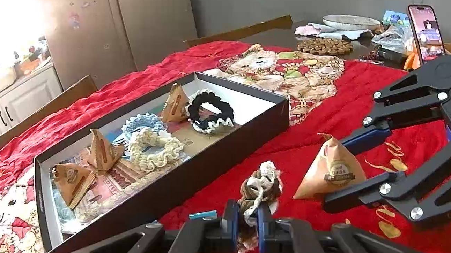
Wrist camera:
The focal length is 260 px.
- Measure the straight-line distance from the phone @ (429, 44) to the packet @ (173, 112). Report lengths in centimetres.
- approximately 51.2cm
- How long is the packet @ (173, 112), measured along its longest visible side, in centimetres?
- approximately 5.6cm
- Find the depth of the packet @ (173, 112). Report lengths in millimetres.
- approximately 363mm
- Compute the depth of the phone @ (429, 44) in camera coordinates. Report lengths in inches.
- approximately 16.2in
